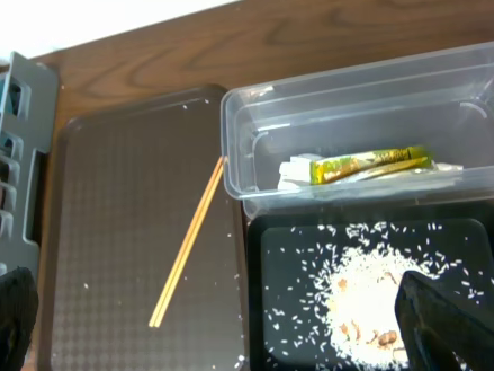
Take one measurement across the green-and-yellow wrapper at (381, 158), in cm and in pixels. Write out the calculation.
Physical size ≈ 12.8 cm
Endpoints: (311, 173), (426, 150)
Apparent size = √((426 − 311)² + (173 − 150)²) = 117 px
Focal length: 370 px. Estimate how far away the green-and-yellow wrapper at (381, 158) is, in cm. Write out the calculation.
Depth = focal length × physical size / apparent size = 370 × 12.8 / 117 = 40.5 cm
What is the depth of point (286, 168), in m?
0.46
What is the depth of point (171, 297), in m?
0.47
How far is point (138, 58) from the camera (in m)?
0.63
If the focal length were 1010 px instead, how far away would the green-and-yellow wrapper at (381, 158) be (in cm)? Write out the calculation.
Depth = focal length × physical size / apparent size = 1010 × 12.8 / 117 = 110.5 cm
